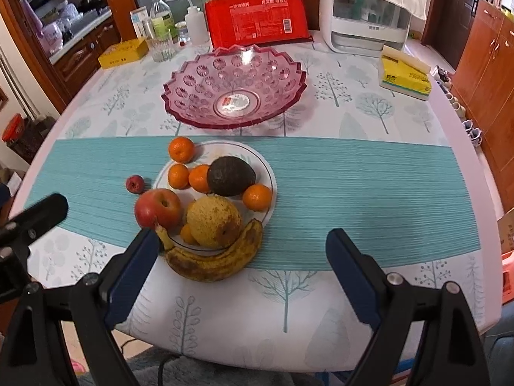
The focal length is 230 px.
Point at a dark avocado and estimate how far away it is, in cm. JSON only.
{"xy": [231, 176], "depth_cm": 30.1}
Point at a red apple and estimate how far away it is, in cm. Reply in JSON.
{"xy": [155, 205], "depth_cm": 29.0}
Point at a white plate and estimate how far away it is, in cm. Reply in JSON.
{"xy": [208, 150], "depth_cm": 40.7}
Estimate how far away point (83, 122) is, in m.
0.519
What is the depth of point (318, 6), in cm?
59.7
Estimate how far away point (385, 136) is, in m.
0.382
